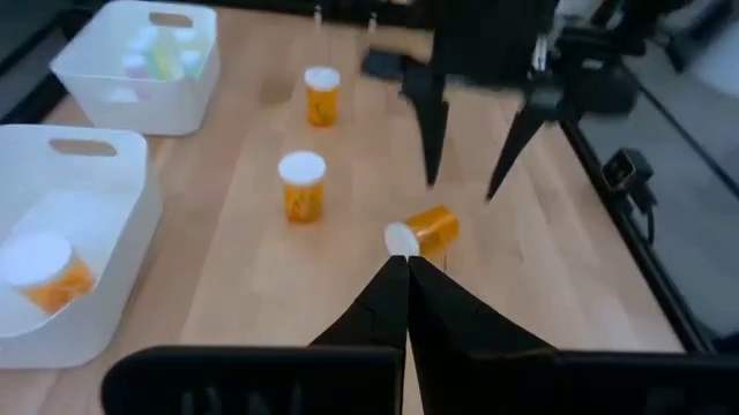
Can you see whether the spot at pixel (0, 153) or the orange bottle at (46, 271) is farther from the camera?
The spot at pixel (0, 153) is the more distant one.

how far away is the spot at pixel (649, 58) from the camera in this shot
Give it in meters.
3.070 meters or so.

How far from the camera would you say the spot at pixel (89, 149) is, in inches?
Depth: 14.2 inches.

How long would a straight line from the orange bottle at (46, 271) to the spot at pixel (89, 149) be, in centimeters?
Just about 15.6 centimeters.

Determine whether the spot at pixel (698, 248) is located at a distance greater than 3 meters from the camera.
no

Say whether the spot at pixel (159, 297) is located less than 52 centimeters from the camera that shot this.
yes

